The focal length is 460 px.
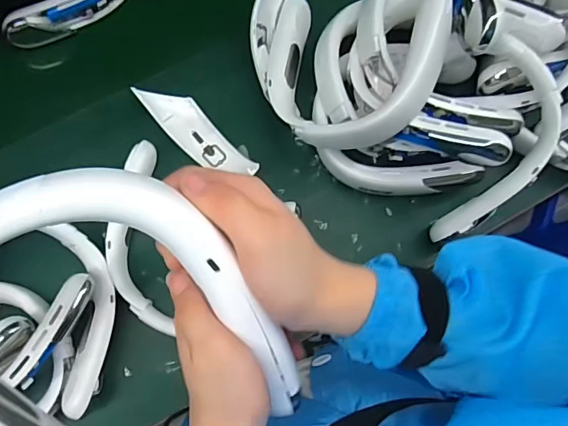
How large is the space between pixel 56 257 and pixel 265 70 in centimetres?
33.7

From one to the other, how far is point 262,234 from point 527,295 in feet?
0.48

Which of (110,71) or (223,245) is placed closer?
(223,245)

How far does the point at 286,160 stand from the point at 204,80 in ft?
0.52

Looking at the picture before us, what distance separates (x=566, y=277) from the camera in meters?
0.25

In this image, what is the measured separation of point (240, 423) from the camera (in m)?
0.23

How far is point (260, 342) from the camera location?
0.25 m

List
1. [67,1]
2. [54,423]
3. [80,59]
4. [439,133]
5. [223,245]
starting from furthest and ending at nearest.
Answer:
[80,59] → [67,1] → [439,133] → [54,423] → [223,245]

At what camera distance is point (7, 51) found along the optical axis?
70.3 cm

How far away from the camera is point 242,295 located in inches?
9.47

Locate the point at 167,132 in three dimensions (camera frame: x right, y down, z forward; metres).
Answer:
(-0.149, -0.101, 0.587)

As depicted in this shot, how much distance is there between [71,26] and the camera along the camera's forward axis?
61.0 cm

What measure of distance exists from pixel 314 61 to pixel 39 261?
16.10 inches

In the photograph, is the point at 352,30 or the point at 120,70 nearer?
the point at 352,30

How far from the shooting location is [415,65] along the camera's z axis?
487 mm

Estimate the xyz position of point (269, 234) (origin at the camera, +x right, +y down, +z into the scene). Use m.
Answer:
(-0.008, 0.011, 0.230)

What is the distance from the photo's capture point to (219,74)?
0.65 metres

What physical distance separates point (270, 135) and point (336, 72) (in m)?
0.12

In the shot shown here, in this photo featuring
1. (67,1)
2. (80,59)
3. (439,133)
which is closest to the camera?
(439,133)

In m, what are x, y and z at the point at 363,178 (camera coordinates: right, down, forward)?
(0.096, -0.041, 0.589)

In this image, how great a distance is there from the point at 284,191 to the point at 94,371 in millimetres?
315

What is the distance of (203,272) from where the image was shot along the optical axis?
0.23 metres

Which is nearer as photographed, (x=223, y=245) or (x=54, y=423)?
(x=223, y=245)
